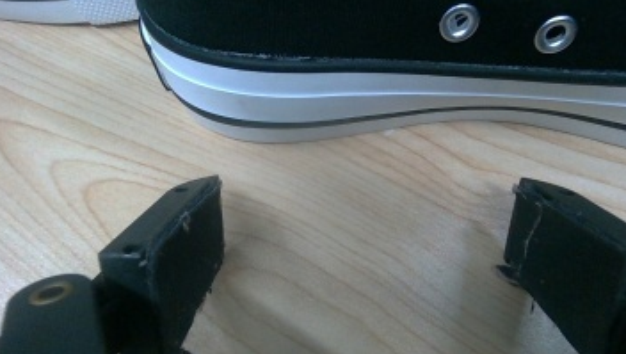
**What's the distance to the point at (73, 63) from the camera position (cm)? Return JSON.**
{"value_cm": 14.2}

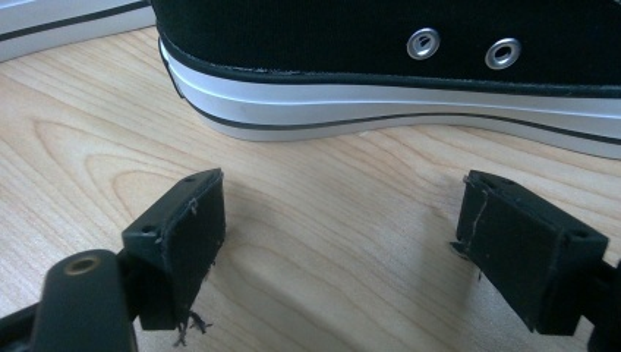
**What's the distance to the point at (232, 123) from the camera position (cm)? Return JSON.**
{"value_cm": 11.2}

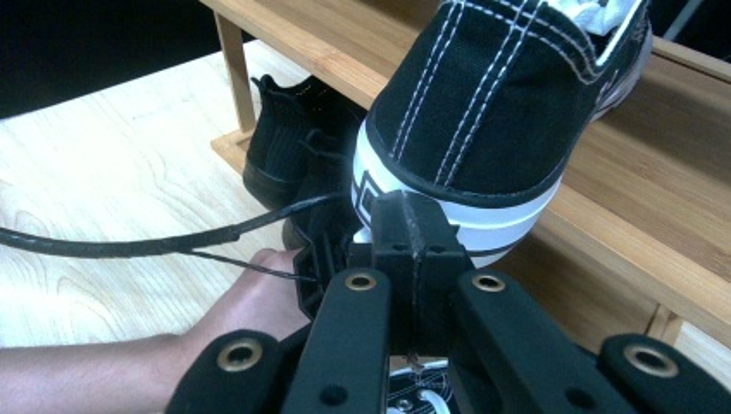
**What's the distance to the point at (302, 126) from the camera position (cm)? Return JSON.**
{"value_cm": 30.9}

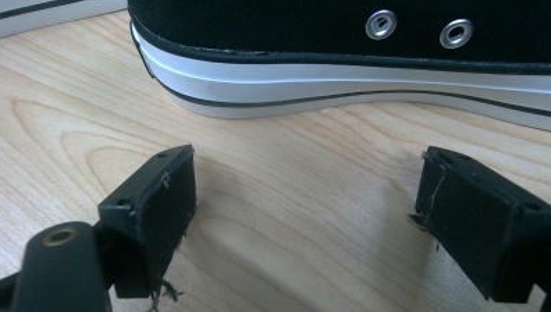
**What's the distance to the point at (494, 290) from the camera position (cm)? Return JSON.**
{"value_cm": 6.4}

